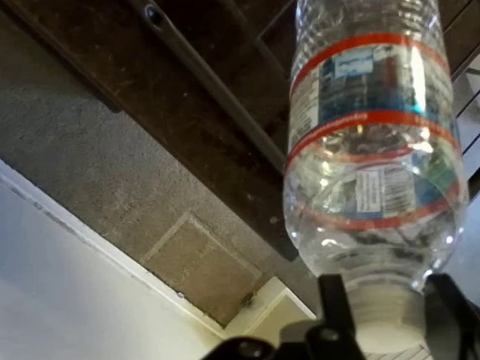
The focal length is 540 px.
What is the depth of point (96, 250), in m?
1.208
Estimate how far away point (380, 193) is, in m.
0.168
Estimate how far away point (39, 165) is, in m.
1.126
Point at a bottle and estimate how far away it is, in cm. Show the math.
Position in the image: (376, 184)
Endpoints: (288, 160), (462, 171)
Size in pixels = sqrt((462 - 288)^2 + (171 - 160)^2) = 174 px
Actual size ≈ 5.8 cm
Depth = focal length * actual size / size in pixels = 540 * 5.8 / 174 = 18.0 cm
